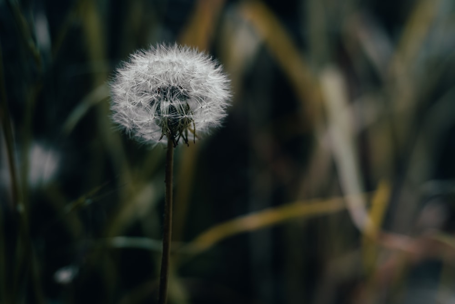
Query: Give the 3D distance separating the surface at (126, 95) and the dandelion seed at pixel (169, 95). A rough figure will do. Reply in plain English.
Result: It comes to 17mm.
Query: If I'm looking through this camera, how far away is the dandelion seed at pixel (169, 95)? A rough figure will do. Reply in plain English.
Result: That's 191mm.
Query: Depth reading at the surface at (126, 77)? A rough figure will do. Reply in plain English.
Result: It's 199mm away.
